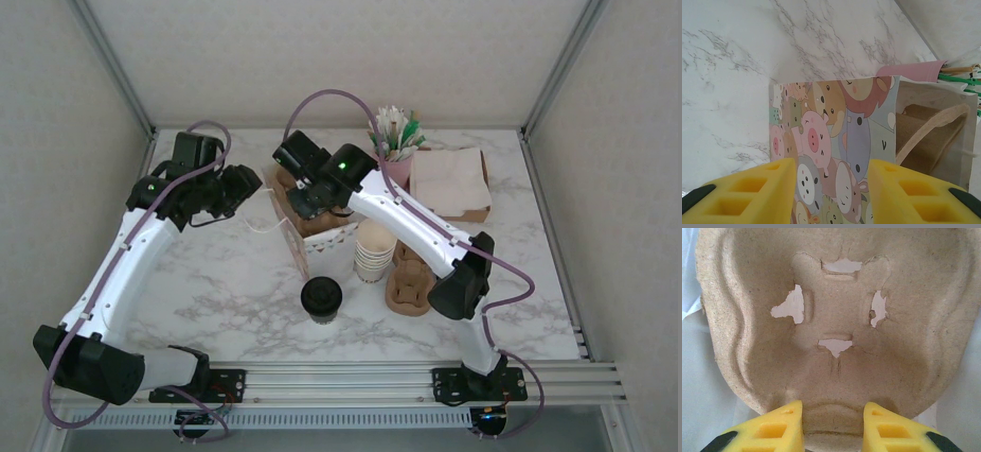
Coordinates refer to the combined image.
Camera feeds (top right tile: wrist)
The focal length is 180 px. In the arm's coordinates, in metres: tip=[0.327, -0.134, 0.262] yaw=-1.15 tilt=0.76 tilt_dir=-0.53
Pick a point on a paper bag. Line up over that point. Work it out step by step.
Paper bag: at (822, 140)
Going straight down, the gripper lands at: (738, 117)
Gap right in the image ≈ 0.052 m
Gap up in the image ≈ -0.010 m
Image right, in the arm's axes = (cos(yaw), sin(yaw)) = (cos(-1.15), sin(-1.15)) = (0.408, -0.913)
Image up, in the arm's axes = (-sin(yaw), cos(yaw)) = (0.913, 0.408)
Move = gap right × image right + gap up × image up = 0.052 × (0.408, -0.913) + (-0.010) × (0.913, 0.408) = (0.012, -0.052) m
Goal = tip + move = (0.327, -0.134) + (0.012, -0.052) = (0.339, -0.186) m
Distance to move = √(0.012² + (-0.052)²) = 0.053 m
Lined up already (within 0.02 m)? 0.053 ≥ 0.02, so no
